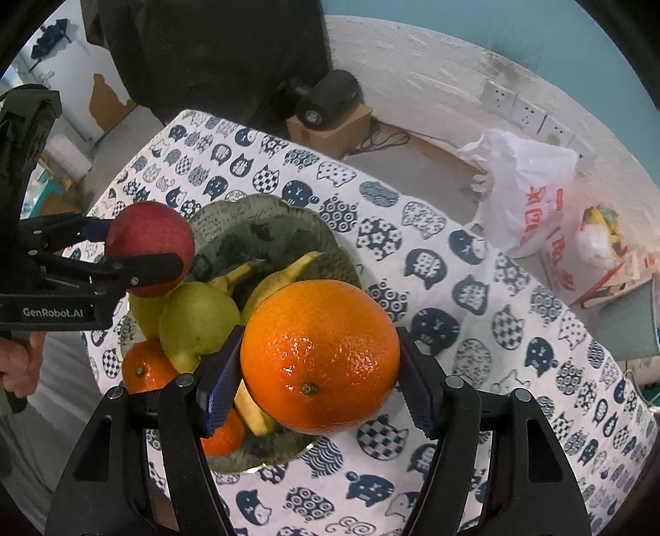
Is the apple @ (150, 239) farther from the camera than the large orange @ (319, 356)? yep
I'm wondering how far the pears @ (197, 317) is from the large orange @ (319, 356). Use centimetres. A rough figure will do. It's about 11 cm.
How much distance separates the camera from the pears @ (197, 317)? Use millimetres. It's about 147 mm away.
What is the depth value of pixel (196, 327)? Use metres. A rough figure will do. Estimated at 0.14 m.
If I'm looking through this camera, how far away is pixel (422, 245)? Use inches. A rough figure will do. I'd say 8 in.
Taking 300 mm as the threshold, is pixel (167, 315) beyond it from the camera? nope
